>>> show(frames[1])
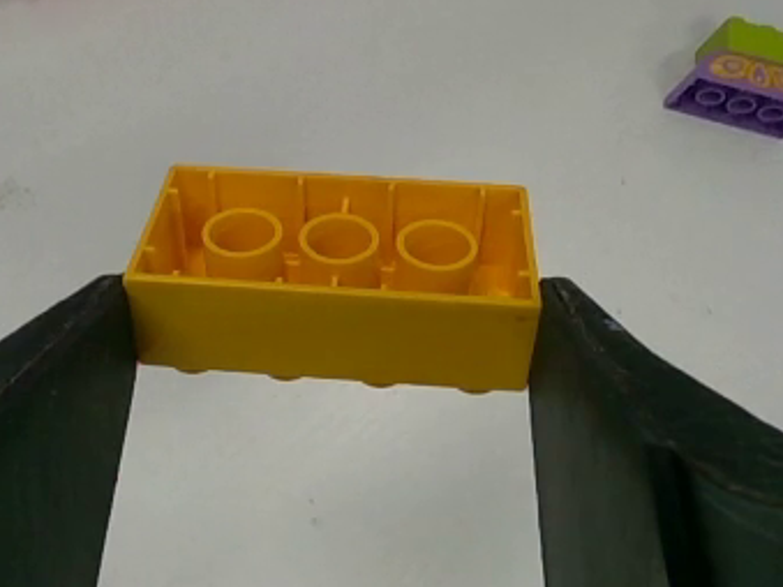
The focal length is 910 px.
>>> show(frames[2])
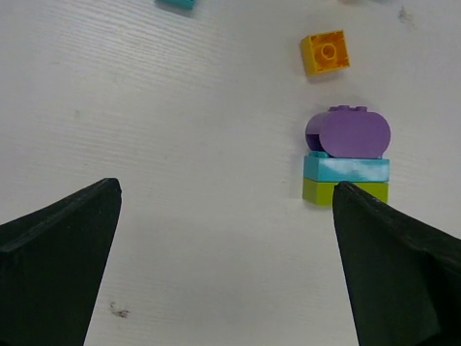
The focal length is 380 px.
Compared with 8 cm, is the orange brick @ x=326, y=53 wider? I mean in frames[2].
no
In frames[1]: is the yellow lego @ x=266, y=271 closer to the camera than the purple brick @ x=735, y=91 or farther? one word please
closer
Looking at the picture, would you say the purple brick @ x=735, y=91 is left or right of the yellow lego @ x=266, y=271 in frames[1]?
right
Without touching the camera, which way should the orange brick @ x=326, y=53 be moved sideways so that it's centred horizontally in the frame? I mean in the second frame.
left
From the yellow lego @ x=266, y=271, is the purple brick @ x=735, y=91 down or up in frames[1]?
up
